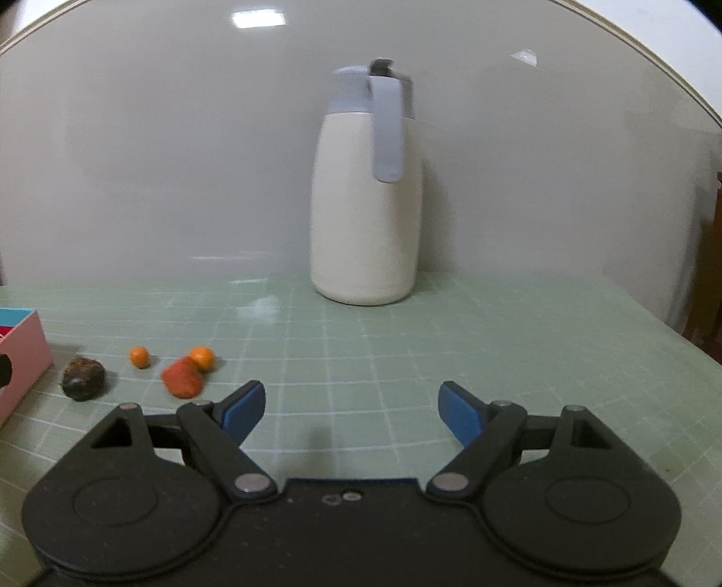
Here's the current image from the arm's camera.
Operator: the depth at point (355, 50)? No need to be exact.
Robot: Along the camera's viewing axis, point (355, 50) is 36 centimetres out.
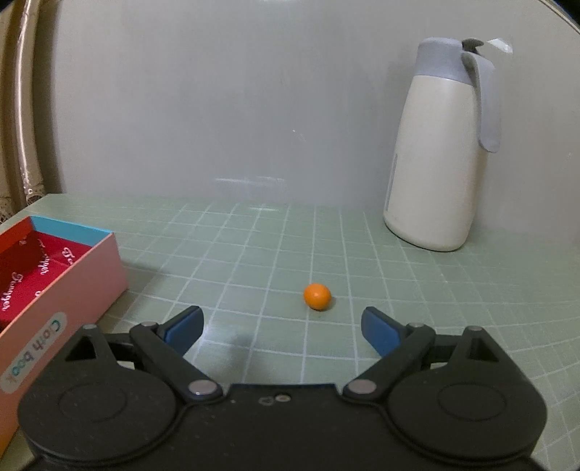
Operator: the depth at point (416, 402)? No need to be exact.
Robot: Along the camera's viewing axis, point (416, 402) is 5 centimetres out.
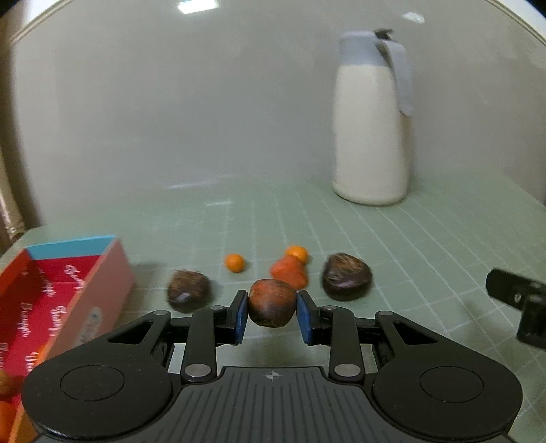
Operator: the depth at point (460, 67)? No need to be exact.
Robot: Along the camera's viewing axis, point (460, 67) is 35 centimetres out.
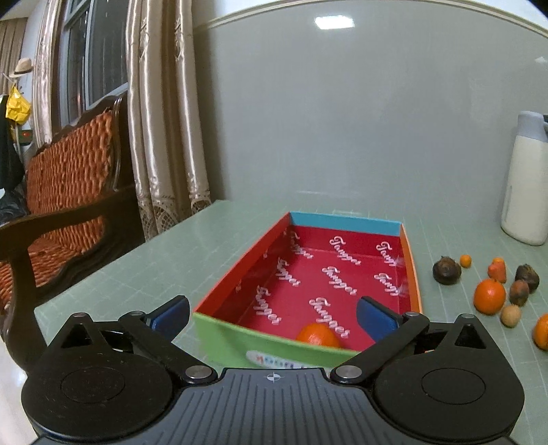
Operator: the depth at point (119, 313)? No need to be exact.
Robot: Along the camera's viewing axis, point (119, 313) is 25 centimetres out.
